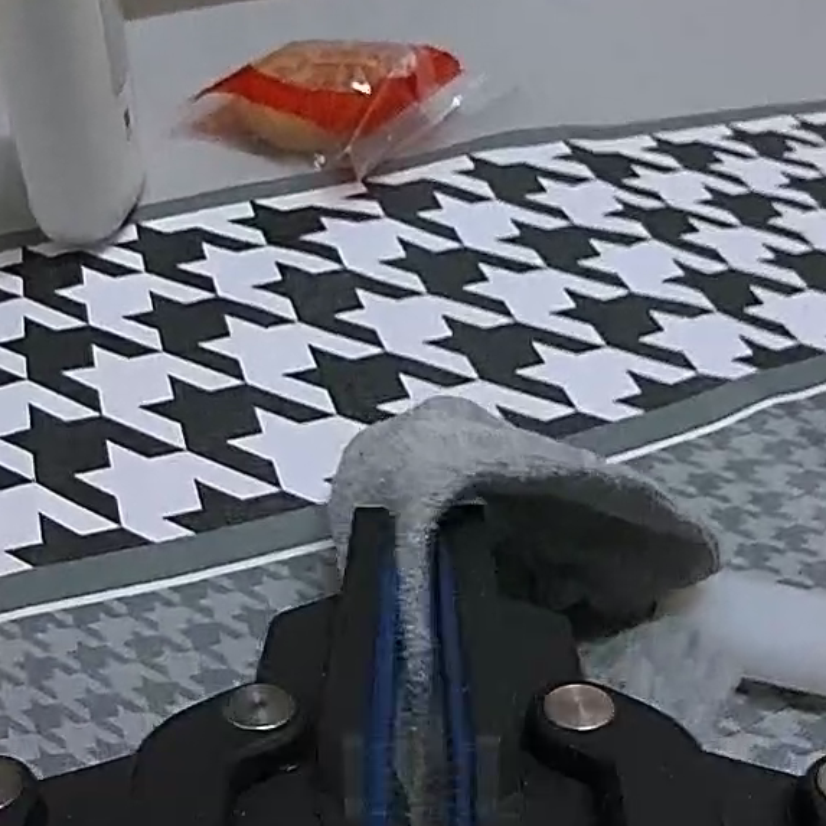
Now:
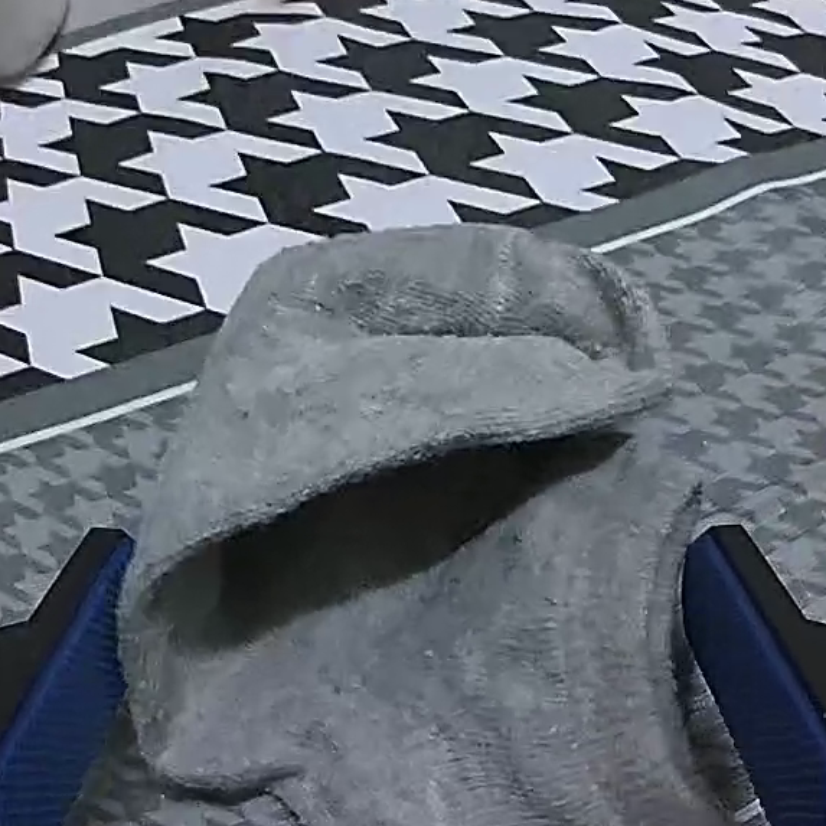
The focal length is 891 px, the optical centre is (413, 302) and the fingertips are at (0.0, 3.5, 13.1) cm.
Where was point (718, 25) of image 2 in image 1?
[737, 241]
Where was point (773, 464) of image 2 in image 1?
[766, 647]
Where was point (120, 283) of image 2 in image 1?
[202, 458]
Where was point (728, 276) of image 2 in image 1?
[736, 482]
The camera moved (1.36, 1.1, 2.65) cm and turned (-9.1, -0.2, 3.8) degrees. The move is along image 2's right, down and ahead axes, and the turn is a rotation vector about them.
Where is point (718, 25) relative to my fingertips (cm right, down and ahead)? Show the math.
Same point in image 1: (737, 241)
Lens distortion: too large to triangulate
Depth ≈ 23.2 cm
Right of the camera ≈ 8.6 cm
Down from the camera ≈ -7.8 cm
From the fingertips = (right, down, depth) − fingertips = (8.6, -7.8, 23.2) − (0.0, 3.5, 13.1) = (8.6, -11.3, 10.1) cm
Is that point where the fingertips would close? no
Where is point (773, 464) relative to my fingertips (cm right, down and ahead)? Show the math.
Same point in image 1: (766, 647)
Lens distortion: too large to triangulate
Depth ≈ 14.3 cm
Right of the camera ≈ 6.2 cm
Down from the camera ≈ 2.8 cm
From the fingertips = (right, down, depth) − fingertips = (6.2, 2.8, 14.3) − (0.0, 3.5, 13.1) = (6.2, -0.7, 1.2) cm
Is that point where the fingertips would close? no
